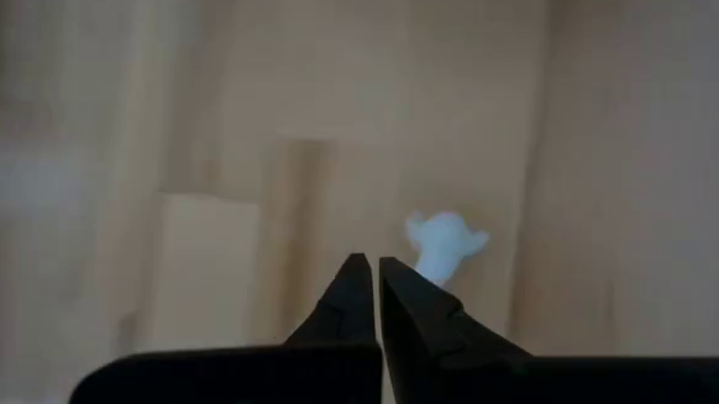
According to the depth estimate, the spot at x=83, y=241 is 15.6 cm from the camera.
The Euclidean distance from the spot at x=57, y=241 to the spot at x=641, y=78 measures 22.3 cm.
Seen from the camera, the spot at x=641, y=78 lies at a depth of 13.1 cm.
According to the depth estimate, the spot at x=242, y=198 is 14.8 cm from the camera.
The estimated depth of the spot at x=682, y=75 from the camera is 13.0 cm.
